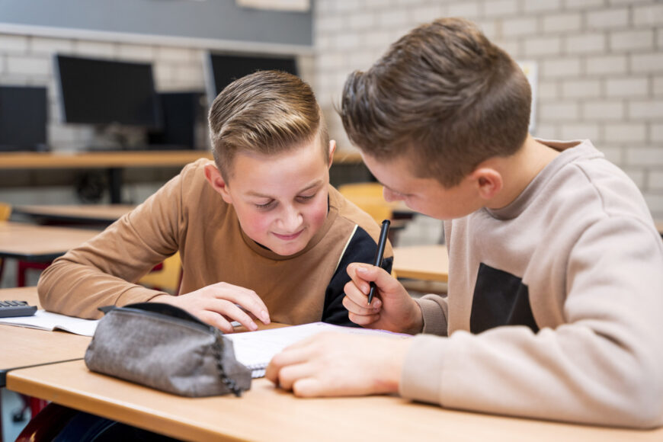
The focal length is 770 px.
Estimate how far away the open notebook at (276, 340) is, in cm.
108.4
